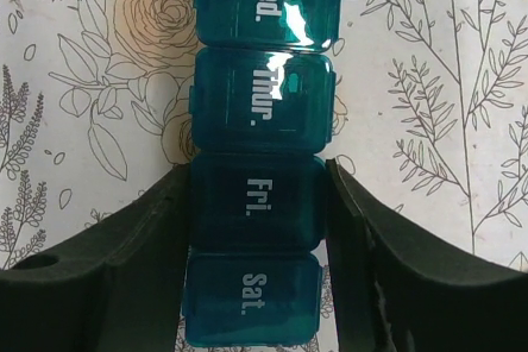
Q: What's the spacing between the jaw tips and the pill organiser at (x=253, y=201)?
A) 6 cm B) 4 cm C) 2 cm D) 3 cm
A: C)
